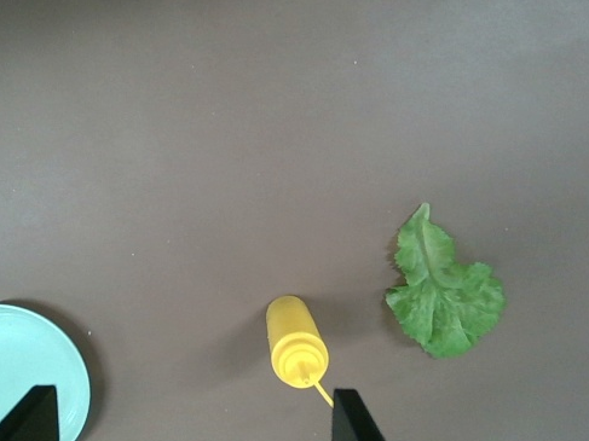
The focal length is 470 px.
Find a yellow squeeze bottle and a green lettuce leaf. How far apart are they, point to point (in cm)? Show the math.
Yellow squeeze bottle: pixel (298, 350), depth ~ 38.1 cm
Green lettuce leaf: pixel (451, 302), depth ~ 50.9 cm
Offset across the image ~ 18.8 cm
Depth offset = 50.9 - 38.1 = 12.8 cm
Total distance = sqrt(offset across the image**2 + depth offset**2) = sqrt(18.8**2 + 12.8**2) = 22.7 cm
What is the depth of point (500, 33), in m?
0.48
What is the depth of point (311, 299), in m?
0.52
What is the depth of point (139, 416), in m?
0.55
